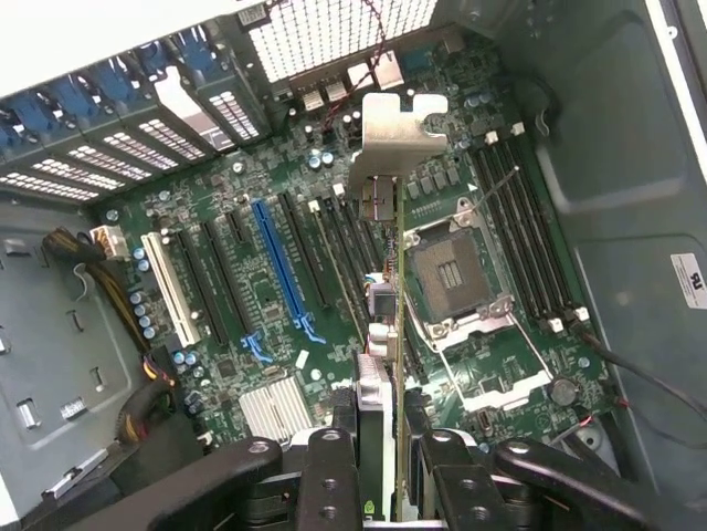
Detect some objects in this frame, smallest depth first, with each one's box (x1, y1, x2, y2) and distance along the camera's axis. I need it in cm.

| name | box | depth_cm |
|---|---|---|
| black cable bundle | [43, 227, 150, 354] | 25.5 |
| black RAM slot | [225, 210, 251, 243] | 31.4 |
| black RAM slot | [201, 221, 255, 335] | 31.5 |
| black RAM slot | [277, 191, 330, 308] | 31.5 |
| black RAM slot | [176, 231, 229, 346] | 31.6 |
| blue expansion slot | [252, 200, 326, 344] | 31.7 |
| silver heatsink | [239, 376, 314, 442] | 32.1 |
| black RAM slot | [339, 200, 379, 272] | 32.4 |
| black RAM slot | [474, 152, 541, 319] | 32.4 |
| black RAM slot | [506, 137, 572, 305] | 32.5 |
| black RAM slot | [494, 143, 569, 314] | 32.6 |
| metal CPU socket | [408, 229, 495, 322] | 32.7 |
| black RAM slot | [486, 147, 558, 317] | 32.7 |

